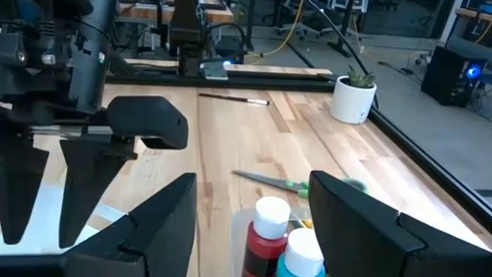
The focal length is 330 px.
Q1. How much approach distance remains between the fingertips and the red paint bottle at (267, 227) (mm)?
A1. 107

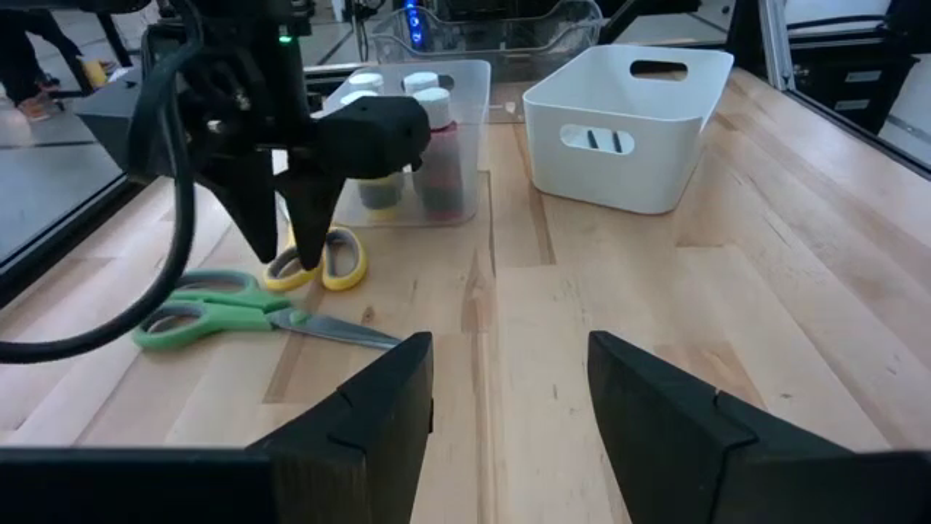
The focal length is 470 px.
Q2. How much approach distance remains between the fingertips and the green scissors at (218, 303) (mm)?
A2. 189

